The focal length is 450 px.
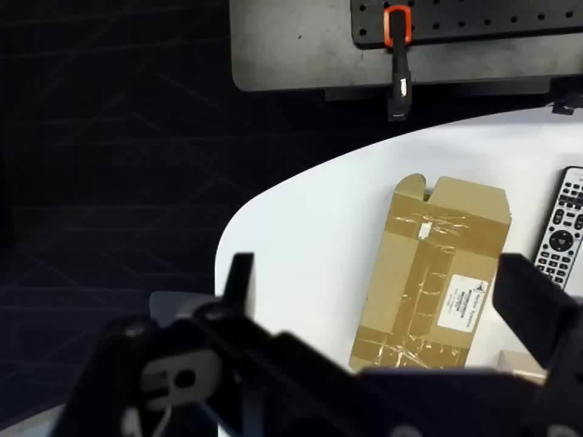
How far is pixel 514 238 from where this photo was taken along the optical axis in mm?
603

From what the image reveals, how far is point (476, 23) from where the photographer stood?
513mm

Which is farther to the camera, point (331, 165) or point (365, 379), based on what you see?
point (331, 165)

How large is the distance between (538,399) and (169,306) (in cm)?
80.5

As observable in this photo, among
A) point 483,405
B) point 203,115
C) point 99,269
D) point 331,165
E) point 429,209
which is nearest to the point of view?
point 483,405

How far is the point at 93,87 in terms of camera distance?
141.3cm

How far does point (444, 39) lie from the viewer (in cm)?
52.6

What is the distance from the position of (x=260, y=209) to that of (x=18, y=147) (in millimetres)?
1230

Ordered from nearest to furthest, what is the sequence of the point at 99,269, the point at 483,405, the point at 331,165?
the point at 483,405 → the point at 331,165 → the point at 99,269

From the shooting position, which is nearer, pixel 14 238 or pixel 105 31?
pixel 105 31

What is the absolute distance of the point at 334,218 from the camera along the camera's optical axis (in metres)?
0.645

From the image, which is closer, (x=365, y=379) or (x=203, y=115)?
(x=365, y=379)

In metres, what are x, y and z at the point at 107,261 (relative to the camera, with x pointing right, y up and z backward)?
(-0.621, -0.146, -1.499)

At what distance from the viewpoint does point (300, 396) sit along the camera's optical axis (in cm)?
8.1

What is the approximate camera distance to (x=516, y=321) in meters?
0.147

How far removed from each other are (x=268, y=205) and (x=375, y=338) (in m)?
0.240

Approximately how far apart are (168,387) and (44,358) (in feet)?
5.885

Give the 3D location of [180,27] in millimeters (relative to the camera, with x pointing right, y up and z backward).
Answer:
(-333, 570, -1331)

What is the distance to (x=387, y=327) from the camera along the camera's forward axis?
0.576 m

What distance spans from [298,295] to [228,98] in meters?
0.842

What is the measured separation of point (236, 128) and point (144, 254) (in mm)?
517

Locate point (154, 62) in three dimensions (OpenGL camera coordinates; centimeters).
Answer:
(-41.9, 47.8, -136.2)

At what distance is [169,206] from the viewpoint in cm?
142.5
